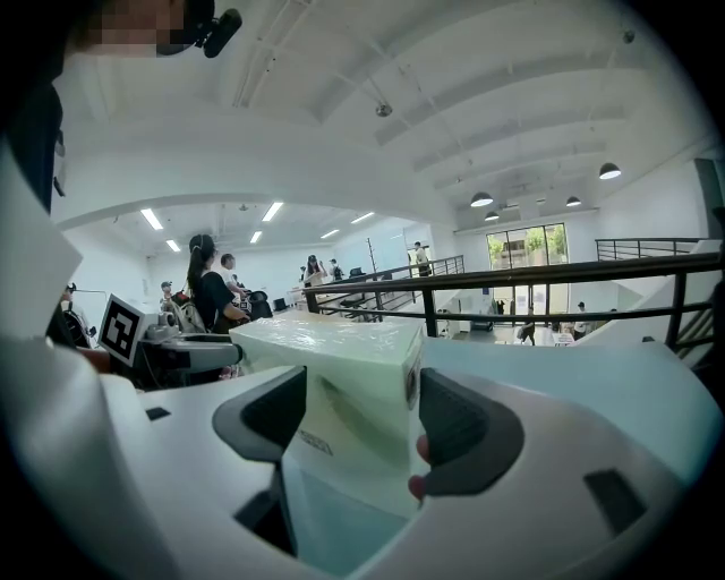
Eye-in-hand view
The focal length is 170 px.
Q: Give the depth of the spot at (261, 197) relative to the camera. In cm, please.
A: Roughly 169 cm.
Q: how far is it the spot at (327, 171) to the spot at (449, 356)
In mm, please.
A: Roughly 2743 mm.
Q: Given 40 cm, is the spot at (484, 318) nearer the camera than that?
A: Nope.
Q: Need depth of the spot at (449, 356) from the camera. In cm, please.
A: Roughly 58 cm.
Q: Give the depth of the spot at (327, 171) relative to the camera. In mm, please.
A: Roughly 2275 mm.
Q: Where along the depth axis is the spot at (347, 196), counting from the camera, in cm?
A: Roughly 256 cm.
